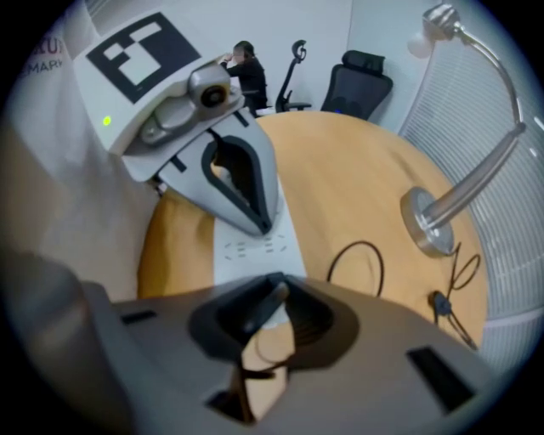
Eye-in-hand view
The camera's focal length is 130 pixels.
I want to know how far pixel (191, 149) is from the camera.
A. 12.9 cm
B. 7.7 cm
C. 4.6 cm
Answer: B
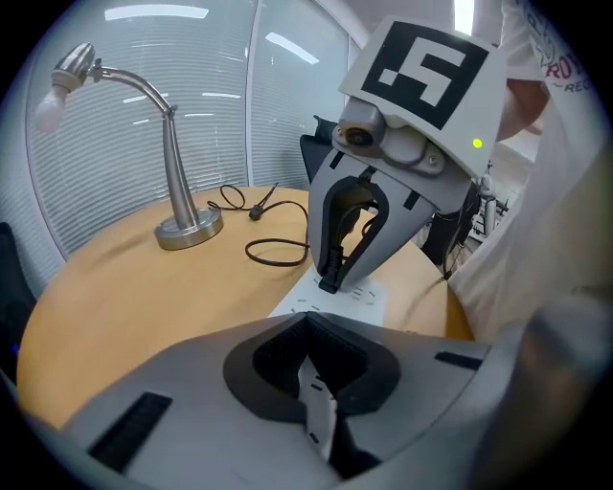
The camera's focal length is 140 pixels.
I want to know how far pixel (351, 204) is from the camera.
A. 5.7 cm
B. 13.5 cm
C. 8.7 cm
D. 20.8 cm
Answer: B
